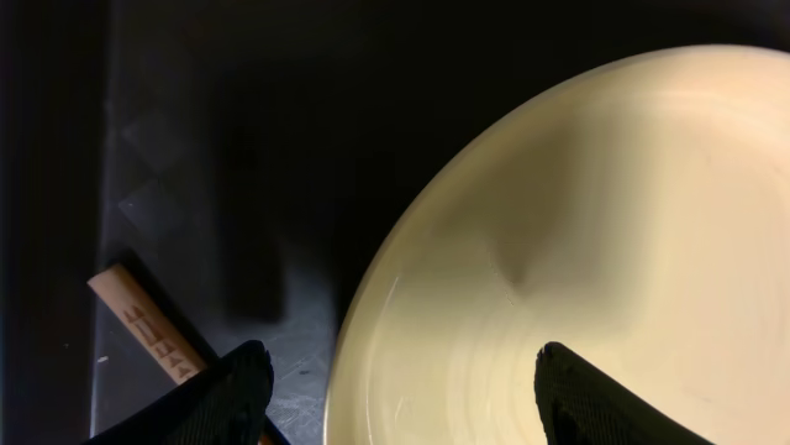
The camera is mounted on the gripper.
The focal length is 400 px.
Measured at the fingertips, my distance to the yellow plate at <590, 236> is 6.4 centimeters.
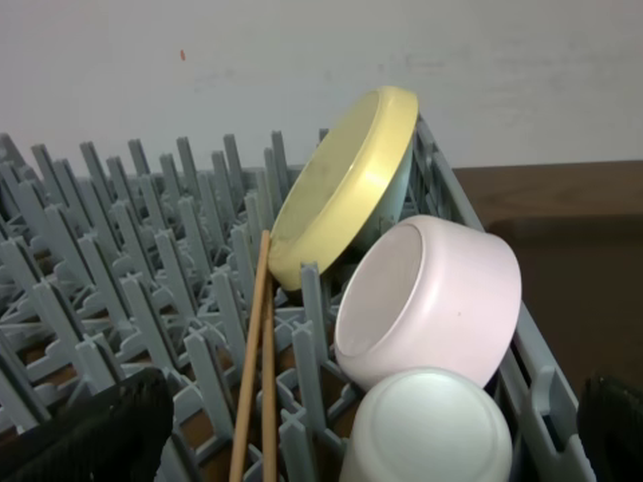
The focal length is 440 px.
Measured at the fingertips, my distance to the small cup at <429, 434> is 7.2 centimeters.
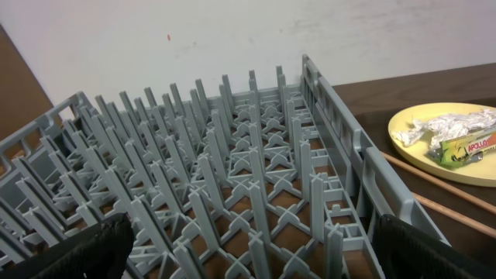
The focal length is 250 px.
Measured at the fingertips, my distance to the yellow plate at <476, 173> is 33.2 centimeters.
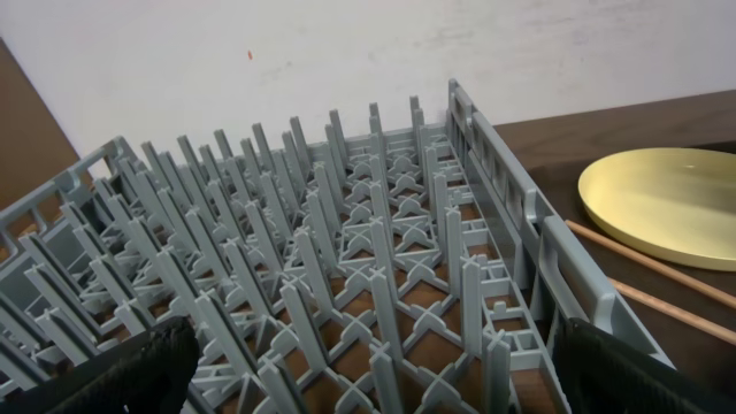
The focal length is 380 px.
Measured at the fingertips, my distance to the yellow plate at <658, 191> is 40.2 centimeters.
